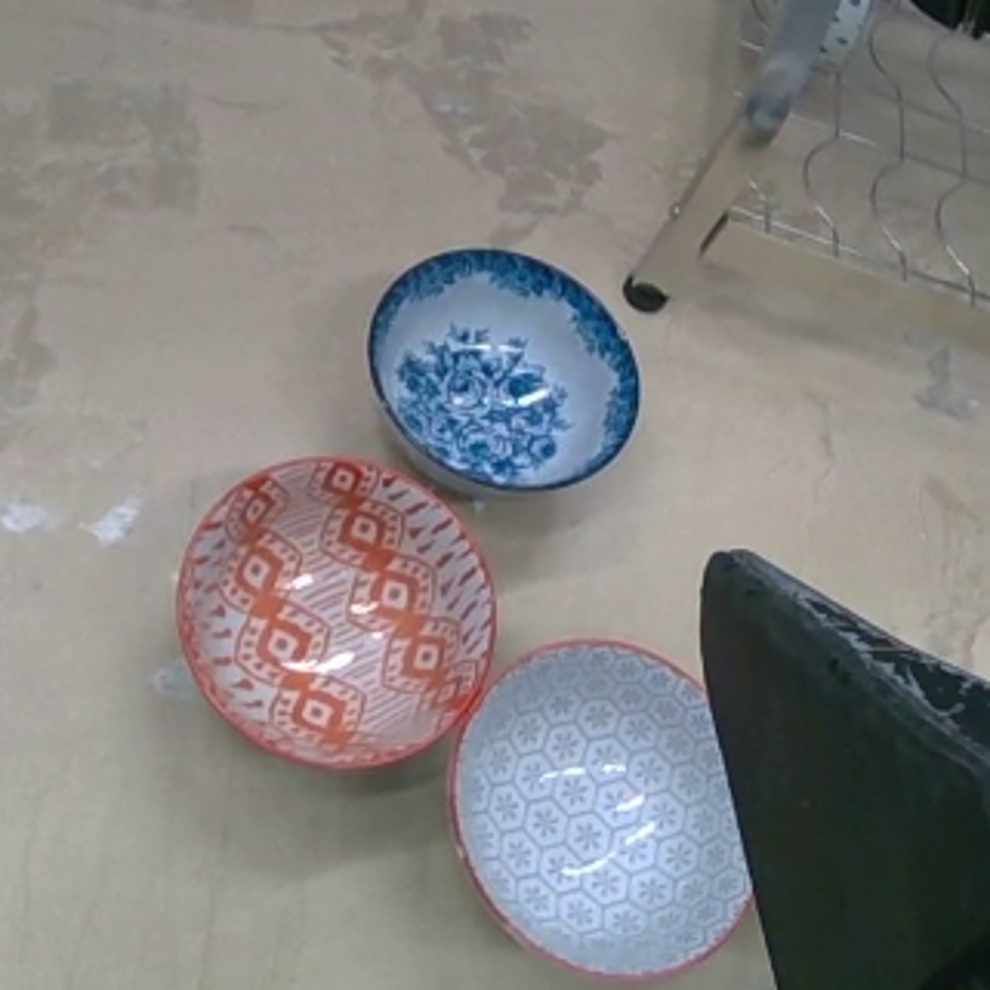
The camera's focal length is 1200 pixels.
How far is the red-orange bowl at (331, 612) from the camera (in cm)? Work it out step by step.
Real size ≈ 11.7 cm
Edge pixels: (177, 613), (498, 613)
Size in pixels = 498 - 177 = 321 px
Distance = focal length * real size / size in pixels = 1200 * 11.7 / 321 = 43.7 cm
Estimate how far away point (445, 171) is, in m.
0.628
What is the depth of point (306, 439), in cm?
53.1
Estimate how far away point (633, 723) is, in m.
0.450
